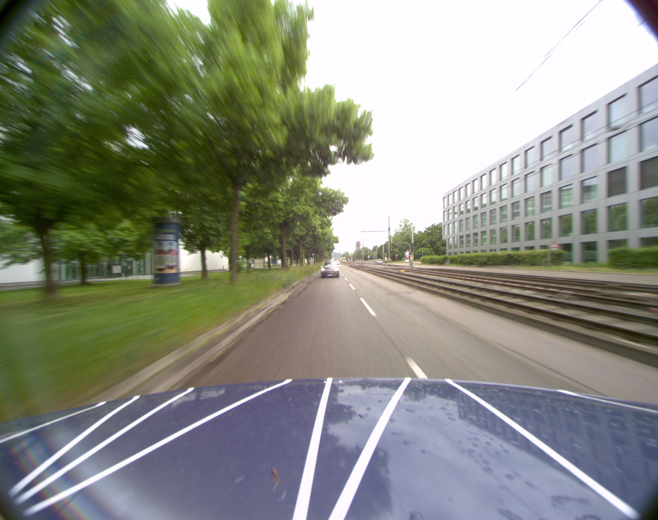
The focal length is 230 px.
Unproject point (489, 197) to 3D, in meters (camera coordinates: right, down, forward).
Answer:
(28.74, -11.78, 41.70)

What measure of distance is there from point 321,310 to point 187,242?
1684cm

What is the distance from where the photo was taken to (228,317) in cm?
548

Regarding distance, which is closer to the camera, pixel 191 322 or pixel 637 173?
pixel 191 322

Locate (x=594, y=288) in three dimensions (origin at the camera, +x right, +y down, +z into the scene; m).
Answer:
(13.52, 1.30, 11.84)

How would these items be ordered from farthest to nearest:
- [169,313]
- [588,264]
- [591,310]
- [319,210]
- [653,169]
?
[588,264]
[653,169]
[319,210]
[591,310]
[169,313]

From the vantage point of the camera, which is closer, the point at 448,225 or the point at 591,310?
the point at 591,310

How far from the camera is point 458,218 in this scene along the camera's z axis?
52.2m

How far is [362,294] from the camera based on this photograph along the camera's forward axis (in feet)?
37.1

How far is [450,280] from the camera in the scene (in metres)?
16.3

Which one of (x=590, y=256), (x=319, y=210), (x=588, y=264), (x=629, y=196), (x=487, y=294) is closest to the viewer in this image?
(x=487, y=294)

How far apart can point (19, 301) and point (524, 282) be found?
90.8 feet

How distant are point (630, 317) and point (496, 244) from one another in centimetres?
4031

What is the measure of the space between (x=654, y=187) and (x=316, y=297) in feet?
106

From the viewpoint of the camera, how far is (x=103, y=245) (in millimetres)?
18506

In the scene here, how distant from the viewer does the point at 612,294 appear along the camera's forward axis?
9640mm

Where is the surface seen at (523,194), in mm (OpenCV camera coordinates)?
(28717, -10146, 34291)

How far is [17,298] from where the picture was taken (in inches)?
491

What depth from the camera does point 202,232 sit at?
15528mm

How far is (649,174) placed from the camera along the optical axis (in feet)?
67.9

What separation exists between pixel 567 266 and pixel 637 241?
579 cm

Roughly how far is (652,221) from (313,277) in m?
69.2

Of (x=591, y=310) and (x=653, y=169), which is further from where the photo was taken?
(x=653, y=169)
